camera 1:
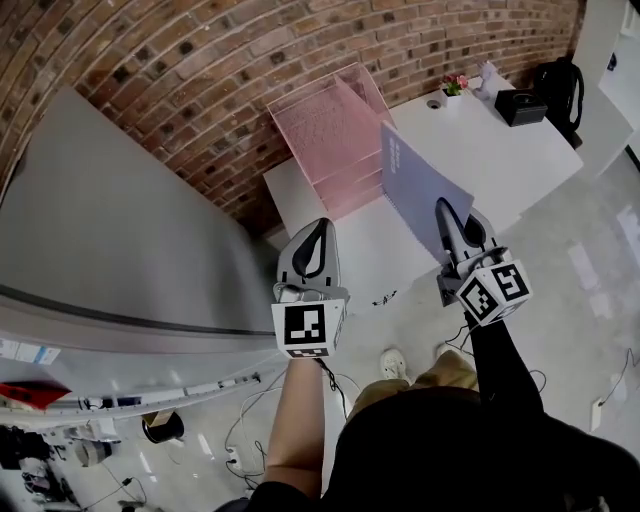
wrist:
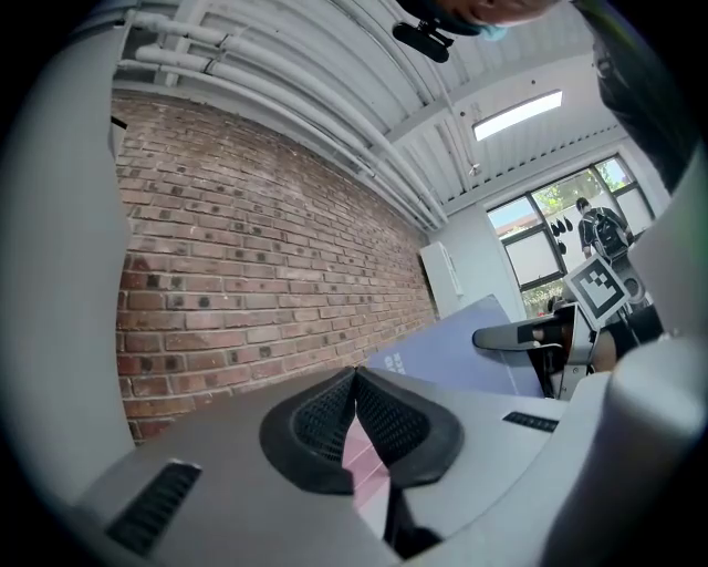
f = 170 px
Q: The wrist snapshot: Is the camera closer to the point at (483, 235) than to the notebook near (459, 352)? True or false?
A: false
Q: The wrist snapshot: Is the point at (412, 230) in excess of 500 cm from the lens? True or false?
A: false
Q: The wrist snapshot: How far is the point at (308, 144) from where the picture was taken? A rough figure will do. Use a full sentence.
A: The photo places the point at (308, 144) at a depth of 108 cm.
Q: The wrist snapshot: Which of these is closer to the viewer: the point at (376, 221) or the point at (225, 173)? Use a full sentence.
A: In the depth comparison of the point at (376, 221) and the point at (225, 173), the closer one is the point at (225, 173).
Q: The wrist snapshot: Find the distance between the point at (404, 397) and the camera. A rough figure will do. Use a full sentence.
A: The point at (404, 397) sits 7 cm from the camera.
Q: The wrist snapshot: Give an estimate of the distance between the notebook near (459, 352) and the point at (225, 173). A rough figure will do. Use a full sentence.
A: The notebook near (459, 352) and the point at (225, 173) are 99 cm apart.
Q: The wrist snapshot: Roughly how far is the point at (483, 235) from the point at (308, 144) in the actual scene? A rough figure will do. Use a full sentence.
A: distance from the point at (483, 235) to the point at (308, 144) is roughly 287 cm
